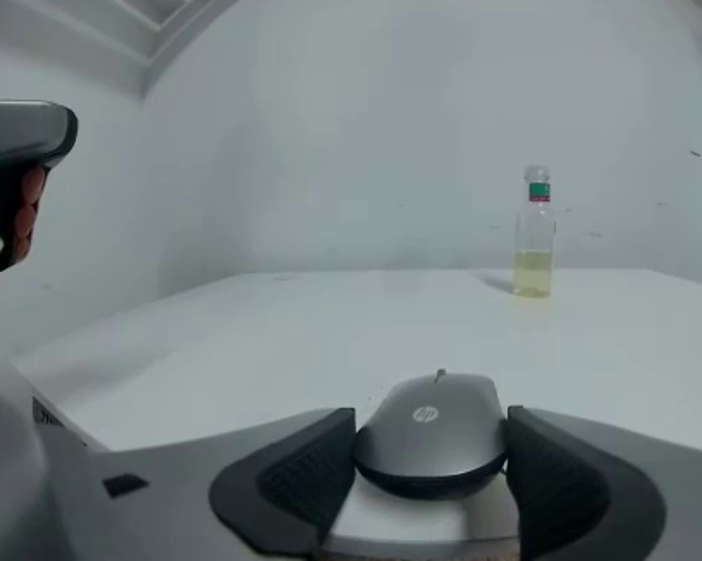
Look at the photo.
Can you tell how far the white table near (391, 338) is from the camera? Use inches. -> That's 10.0 in.
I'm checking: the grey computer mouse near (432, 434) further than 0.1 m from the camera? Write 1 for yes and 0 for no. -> 0
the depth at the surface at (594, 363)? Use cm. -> Estimated at 14.2 cm.
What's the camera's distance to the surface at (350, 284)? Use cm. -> 51.8 cm from the camera.
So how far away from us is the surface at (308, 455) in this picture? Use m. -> Its depth is about 0.067 m.
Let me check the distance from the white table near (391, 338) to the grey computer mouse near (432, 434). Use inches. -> About 7.0 in.
